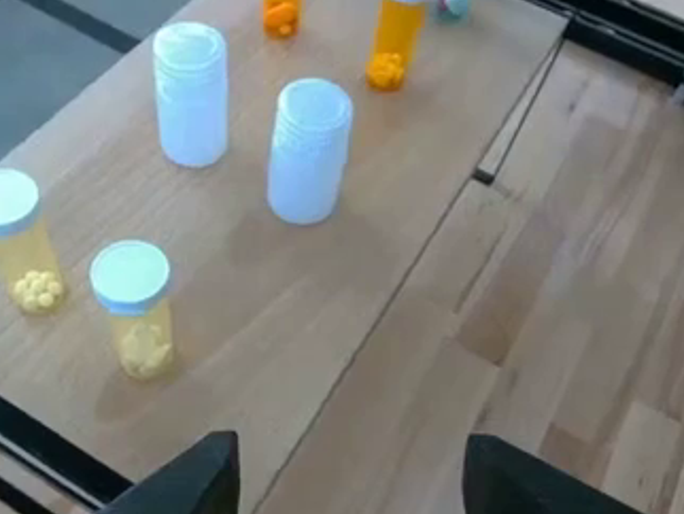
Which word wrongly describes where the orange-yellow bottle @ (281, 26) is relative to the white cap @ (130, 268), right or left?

left

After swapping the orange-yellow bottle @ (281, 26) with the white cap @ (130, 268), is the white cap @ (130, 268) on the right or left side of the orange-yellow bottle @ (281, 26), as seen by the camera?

right

